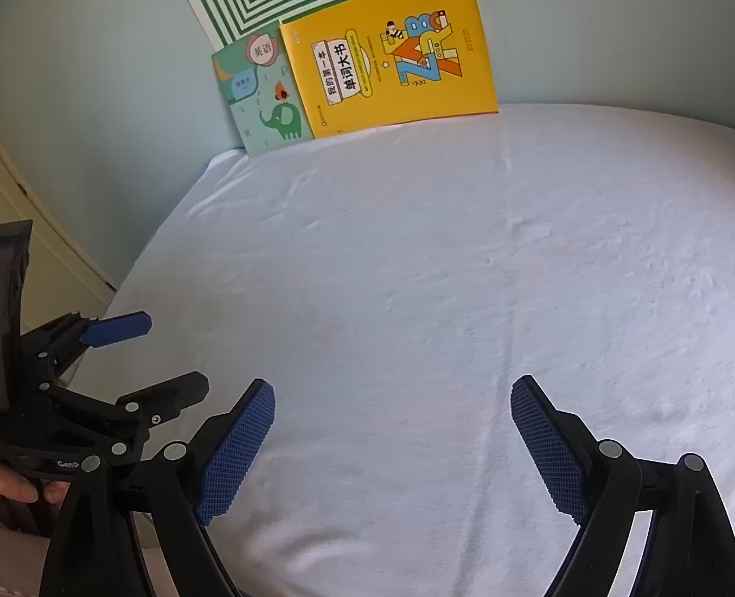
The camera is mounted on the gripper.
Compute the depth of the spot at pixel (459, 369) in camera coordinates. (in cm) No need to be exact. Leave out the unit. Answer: 22
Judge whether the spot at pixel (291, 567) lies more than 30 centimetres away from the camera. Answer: no
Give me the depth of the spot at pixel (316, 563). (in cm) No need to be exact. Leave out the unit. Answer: 17
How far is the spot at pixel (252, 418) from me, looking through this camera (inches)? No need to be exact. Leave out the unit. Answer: 4
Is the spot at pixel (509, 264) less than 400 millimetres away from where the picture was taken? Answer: yes
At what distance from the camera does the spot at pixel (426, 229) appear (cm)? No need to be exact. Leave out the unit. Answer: 31
